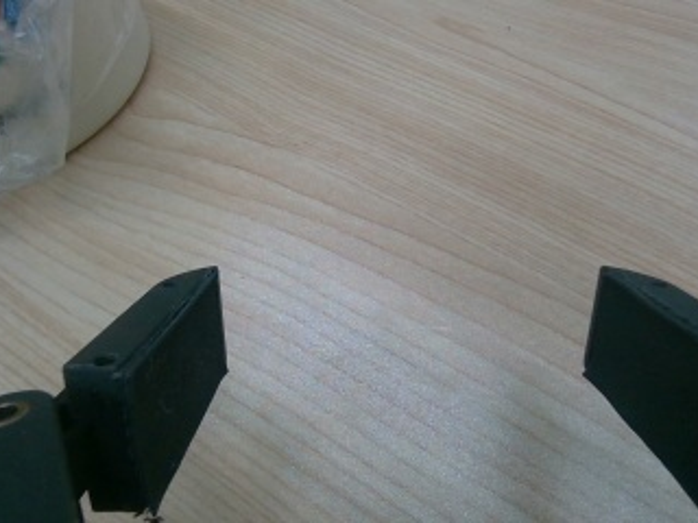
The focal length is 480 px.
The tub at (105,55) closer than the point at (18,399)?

No.

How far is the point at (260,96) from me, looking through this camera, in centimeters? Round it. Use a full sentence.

The point at (260,96) is at a depth of 18 centimeters.

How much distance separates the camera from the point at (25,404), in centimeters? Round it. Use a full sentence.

The camera sees the point at (25,404) at a depth of 6 centimeters.

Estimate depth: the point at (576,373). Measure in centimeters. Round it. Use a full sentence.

The camera sees the point at (576,373) at a depth of 12 centimeters.

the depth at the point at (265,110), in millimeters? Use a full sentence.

Measured from the camera, the point at (265,110) is 179 millimeters away.

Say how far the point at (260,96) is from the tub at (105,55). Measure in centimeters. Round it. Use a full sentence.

The distance separating the point at (260,96) and the tub at (105,55) is roughly 5 centimeters.

